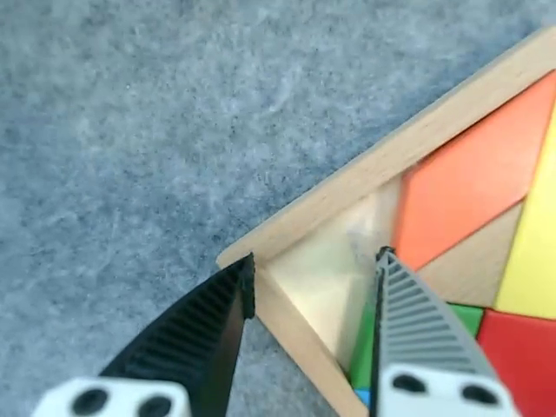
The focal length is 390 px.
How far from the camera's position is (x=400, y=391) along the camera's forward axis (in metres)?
0.074

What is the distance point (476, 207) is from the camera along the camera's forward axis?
11.6 centimetres

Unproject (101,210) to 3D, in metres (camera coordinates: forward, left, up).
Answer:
(0.129, 0.058, -0.001)

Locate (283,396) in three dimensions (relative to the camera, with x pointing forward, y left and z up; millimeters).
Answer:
(144, -2, -69)

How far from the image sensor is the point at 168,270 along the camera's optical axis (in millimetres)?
134

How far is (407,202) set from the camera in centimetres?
11.7

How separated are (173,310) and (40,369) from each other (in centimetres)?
8.2

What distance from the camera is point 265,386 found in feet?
0.471

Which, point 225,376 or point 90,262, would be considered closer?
point 225,376

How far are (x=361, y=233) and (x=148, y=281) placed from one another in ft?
0.243

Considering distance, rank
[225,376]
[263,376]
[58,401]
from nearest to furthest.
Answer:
[58,401], [225,376], [263,376]

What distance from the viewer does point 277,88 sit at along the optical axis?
120 mm

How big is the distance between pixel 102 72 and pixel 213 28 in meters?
0.036

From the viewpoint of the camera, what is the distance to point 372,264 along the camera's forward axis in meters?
0.130

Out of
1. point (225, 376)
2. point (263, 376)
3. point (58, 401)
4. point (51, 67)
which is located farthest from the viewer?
point (263, 376)

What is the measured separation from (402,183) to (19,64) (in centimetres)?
12.2

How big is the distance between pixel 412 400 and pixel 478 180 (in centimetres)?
7.0

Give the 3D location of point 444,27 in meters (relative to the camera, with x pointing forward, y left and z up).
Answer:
(0.115, -0.048, 0.053)

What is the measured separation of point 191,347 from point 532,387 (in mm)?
115

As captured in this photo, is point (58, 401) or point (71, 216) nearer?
point (58, 401)

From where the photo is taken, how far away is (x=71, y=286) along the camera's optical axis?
13.5cm

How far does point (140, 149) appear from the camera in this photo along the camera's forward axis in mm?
125
